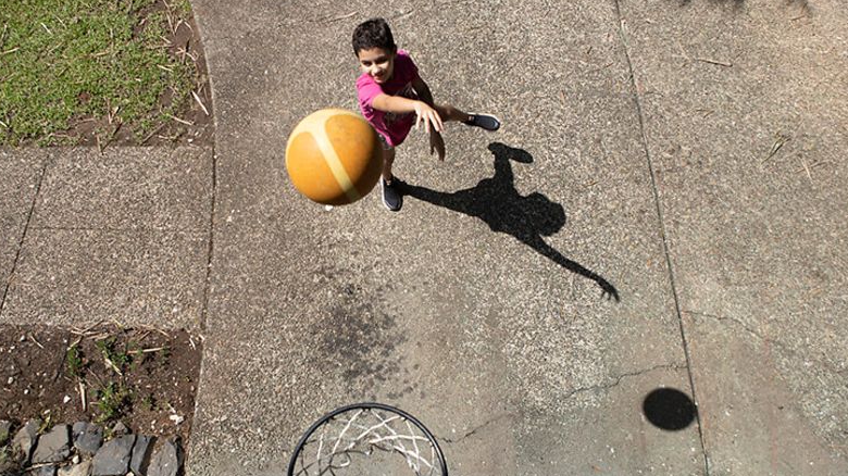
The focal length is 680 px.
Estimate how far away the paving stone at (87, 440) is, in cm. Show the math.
Opposite edges: (87, 422), (87, 456)
True size: about 20.3 cm
Size in the image = 456 - 422 = 34 px
Distance = focal length * true size / size in the image = 680 * 20.3 / 34 = 406.0 cm
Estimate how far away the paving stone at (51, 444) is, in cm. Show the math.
Opposite edges: (33, 451), (70, 451)
True size: about 22.2 cm
Size in the image = 70 - 33 = 37 px
Distance = focal length * true size / size in the image = 680 * 22.2 / 37 = 408.0 cm
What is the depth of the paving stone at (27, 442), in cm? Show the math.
Opposite edges: (37, 421), (21, 463)
True size: about 27.1 cm
Size in the image = sqrt((37 - 21)^2 + (463 - 421)^2) = 45 px
Distance = focal length * true size / size in the image = 680 * 27.1 / 45 = 409.5 cm
